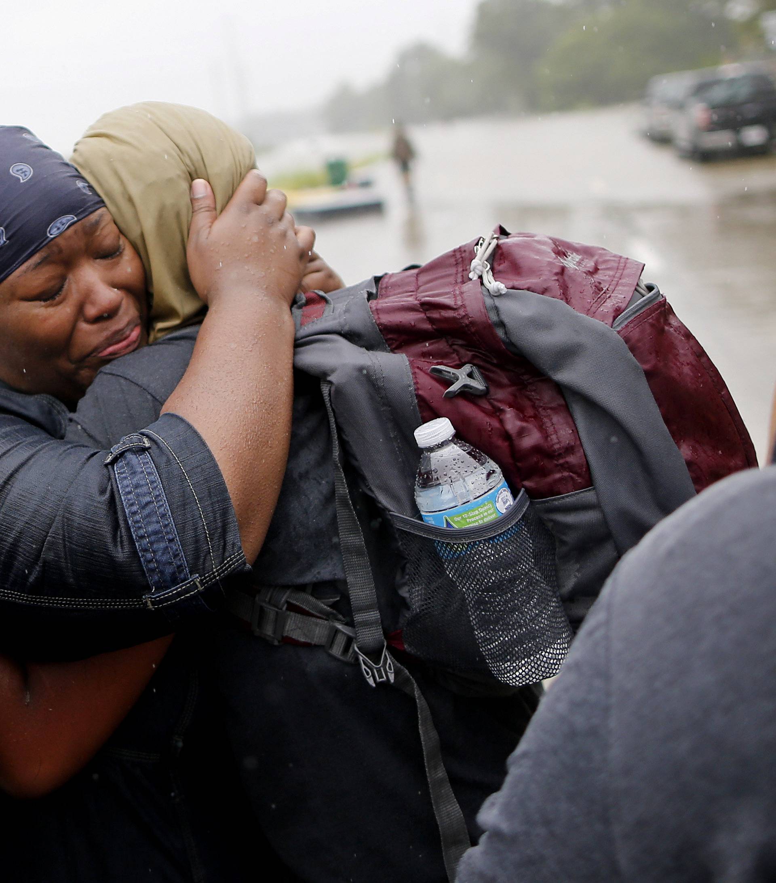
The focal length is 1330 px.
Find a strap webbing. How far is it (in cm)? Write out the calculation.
Position in the image: (399, 674)
Edge pixels: (321, 384), (452, 882)
Apparent size = √((452 − 321)² + (882 − 384)²) = 515 px
True size ≈ 40.2 cm
Distance = focal length × true size / apparent size = 1330 × 40.2 / 515 = 103.8 cm
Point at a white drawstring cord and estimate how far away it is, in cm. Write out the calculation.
Position in the image: (485, 266)
Edge pixels: (482, 237), (494, 297)
Apparent size = √((494 − 482)² + (297 − 237)²) = 61 px
True size ≈ 4.8 cm
Distance = focal length × true size / apparent size = 1330 × 4.8 / 61 = 104.7 cm
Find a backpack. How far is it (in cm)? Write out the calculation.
Position in the image: (528, 412)
Edge pixels: (449, 871), (590, 249)
Apparent size = √((590 − 449)² + (871 − 249)²) = 638 px
True size ≈ 49.0 cm
Distance = focal length × true size / apparent size = 1330 × 49.0 / 638 = 102.1 cm
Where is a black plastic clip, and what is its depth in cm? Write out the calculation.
Position in the image: (461, 380)
Edge pixels: (429, 370), (488, 388)
Apparent size = √((488 − 429)² + (388 − 370)²) = 62 px
True size ≈ 4.7 cm
Distance = focal length × true size / apparent size = 1330 × 4.7 / 62 = 100.8 cm
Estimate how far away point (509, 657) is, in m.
1.017
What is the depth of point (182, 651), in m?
1.081
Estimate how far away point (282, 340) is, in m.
1.037
